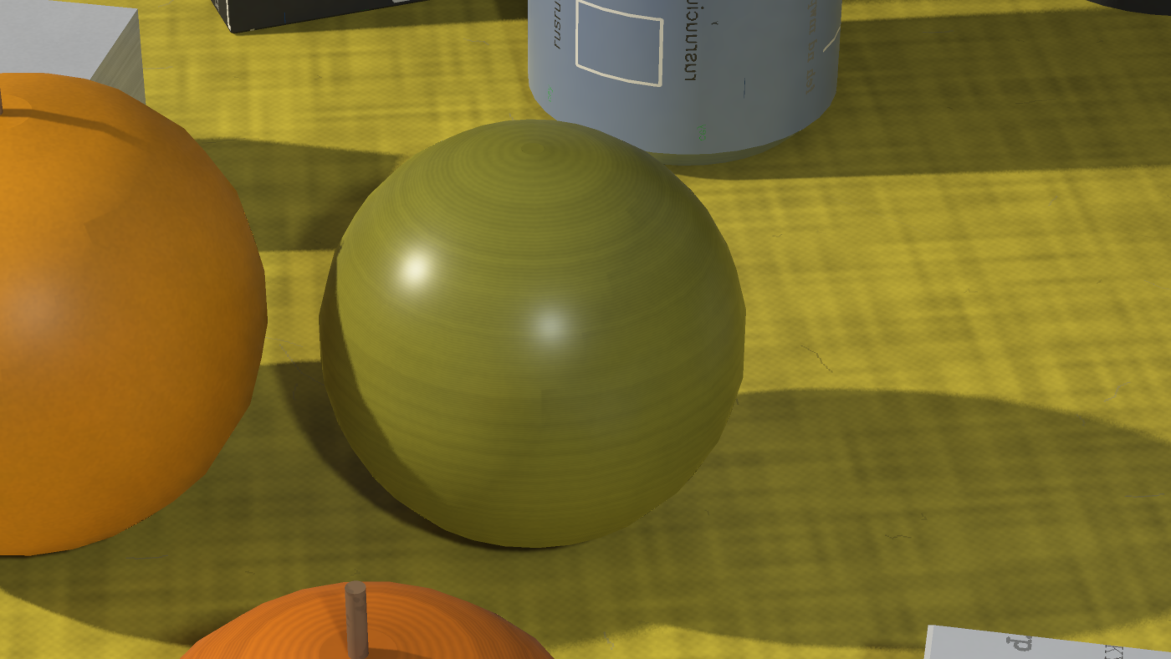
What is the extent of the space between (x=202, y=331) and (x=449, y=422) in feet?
0.131

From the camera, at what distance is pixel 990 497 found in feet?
1.592

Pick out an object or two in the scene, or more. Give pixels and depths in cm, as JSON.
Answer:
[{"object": "ball", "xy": [532, 334], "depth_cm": 43.1}]

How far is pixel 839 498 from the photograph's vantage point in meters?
0.485

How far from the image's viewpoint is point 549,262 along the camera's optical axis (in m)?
0.433

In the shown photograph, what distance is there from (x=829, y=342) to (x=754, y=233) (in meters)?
0.038

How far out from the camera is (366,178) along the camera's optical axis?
568 mm

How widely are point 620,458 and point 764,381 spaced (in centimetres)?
7.8

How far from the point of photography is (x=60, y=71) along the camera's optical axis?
20.99 inches

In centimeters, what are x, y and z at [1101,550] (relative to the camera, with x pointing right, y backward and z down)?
(8.2, -47.4, 3.5)

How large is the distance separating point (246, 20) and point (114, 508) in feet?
0.627

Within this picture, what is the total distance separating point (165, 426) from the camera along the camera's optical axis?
442 millimetres

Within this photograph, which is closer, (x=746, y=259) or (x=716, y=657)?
(x=716, y=657)

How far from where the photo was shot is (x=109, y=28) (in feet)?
1.794

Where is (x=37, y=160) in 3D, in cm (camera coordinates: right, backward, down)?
(-8.1, -43.6, -2.5)

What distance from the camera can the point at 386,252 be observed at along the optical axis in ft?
1.448

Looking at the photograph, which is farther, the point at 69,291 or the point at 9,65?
the point at 9,65
